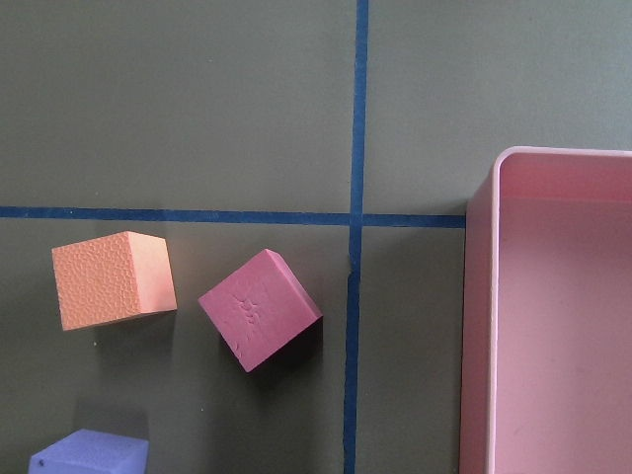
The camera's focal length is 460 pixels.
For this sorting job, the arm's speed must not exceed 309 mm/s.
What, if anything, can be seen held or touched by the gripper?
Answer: Nothing visible
Give me the range from the camera to the pink bin at 479,295. Report lengths in metres.
Answer: 0.297 m
Measure the point at 142,121 to the dented crimson cube at 260,307, straight line. Report lengths in metres.
Answer: 0.203 m
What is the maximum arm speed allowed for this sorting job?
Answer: The maximum arm speed is 309 mm/s.
which of the point at 142,121 and the dented crimson cube at 260,307 does the camera see from farther away
Answer: the point at 142,121
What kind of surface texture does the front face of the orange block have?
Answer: Bumpy, pebbled texture
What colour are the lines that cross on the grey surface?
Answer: The crossing lines are blue.
